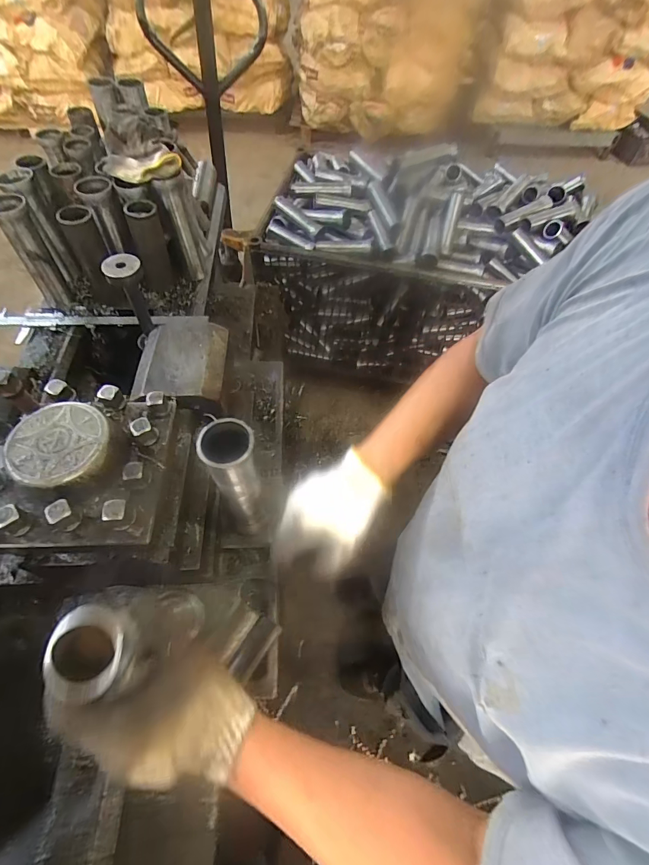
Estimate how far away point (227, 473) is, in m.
0.411
